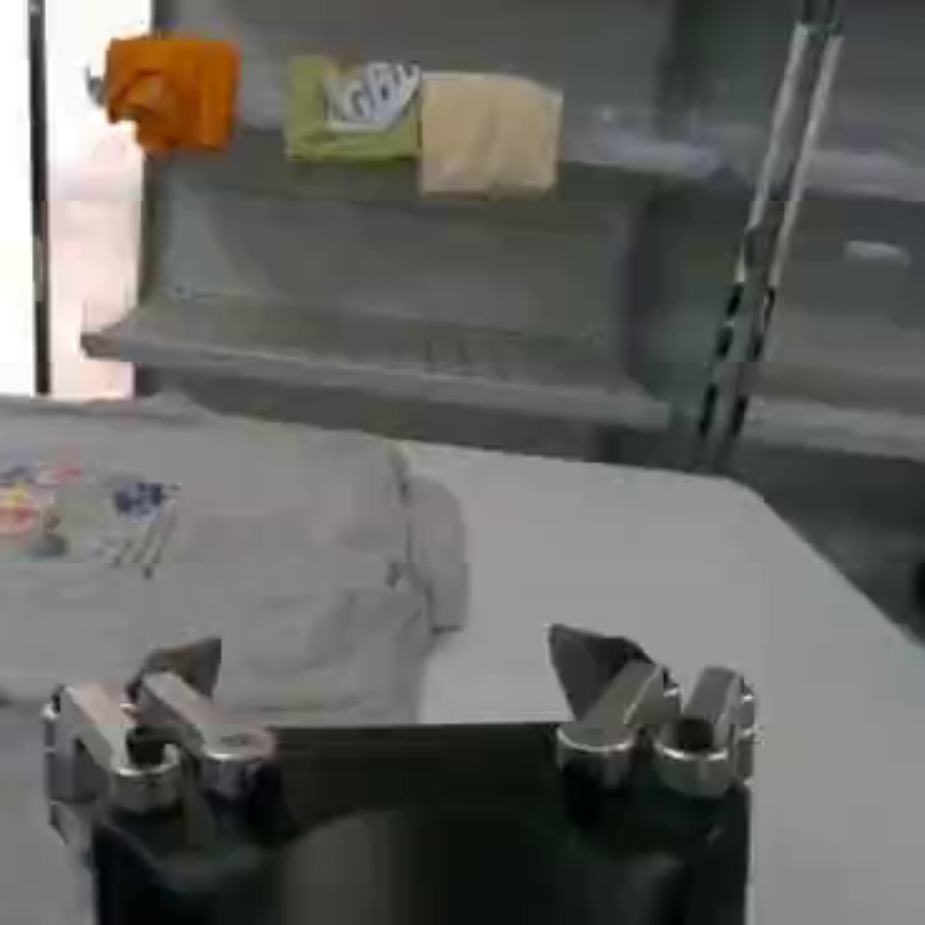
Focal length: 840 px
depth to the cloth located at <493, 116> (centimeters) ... 114
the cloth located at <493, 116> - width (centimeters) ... 19
